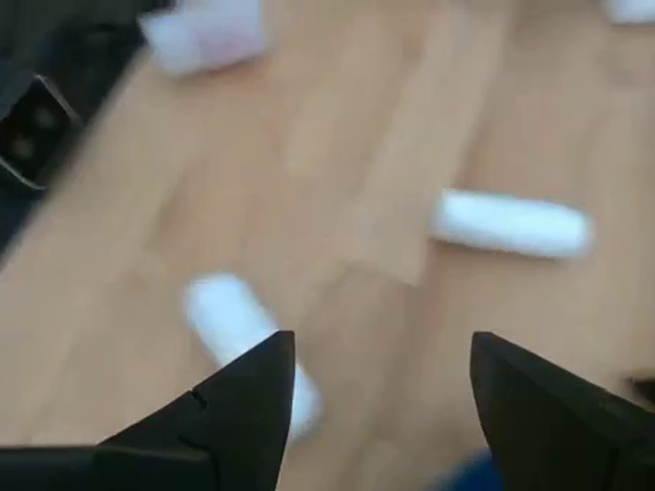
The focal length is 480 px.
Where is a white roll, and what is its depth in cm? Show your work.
Location: (486, 221)
Edges: (510, 250), (518, 199)
Size in the image = √((518 - 510)² + (250 - 199)²) = 52 px
Real size ≈ 2.6 cm
Depth = focal length · real size / size in the image = 480 · 2.6 / 52 = 24.0 cm
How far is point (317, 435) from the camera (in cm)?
22.3
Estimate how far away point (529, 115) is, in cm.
28.4
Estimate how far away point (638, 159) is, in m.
0.282
